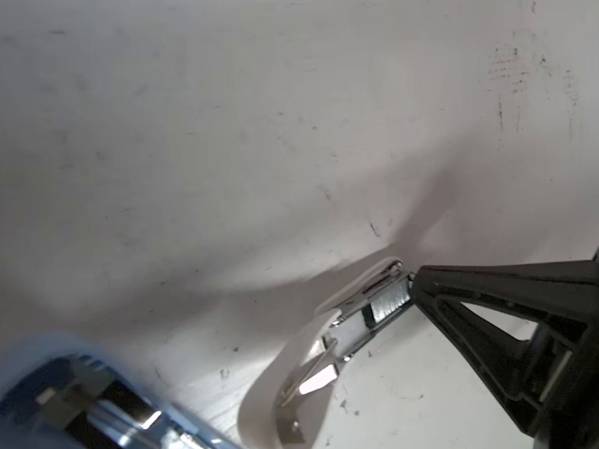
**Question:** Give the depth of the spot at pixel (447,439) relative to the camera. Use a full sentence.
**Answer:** The spot at pixel (447,439) appears at a camera distance of 21.0 cm.

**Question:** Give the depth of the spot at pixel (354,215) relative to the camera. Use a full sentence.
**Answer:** The spot at pixel (354,215) appears at a camera distance of 18.2 cm.

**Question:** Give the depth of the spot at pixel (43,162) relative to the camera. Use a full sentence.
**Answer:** The spot at pixel (43,162) appears at a camera distance of 13.4 cm.

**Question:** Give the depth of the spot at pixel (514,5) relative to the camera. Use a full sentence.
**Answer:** The spot at pixel (514,5) appears at a camera distance of 24.4 cm.

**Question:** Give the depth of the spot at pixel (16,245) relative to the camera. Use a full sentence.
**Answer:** The spot at pixel (16,245) appears at a camera distance of 13.0 cm.

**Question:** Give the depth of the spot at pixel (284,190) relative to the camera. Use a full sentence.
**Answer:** The spot at pixel (284,190) appears at a camera distance of 16.7 cm.

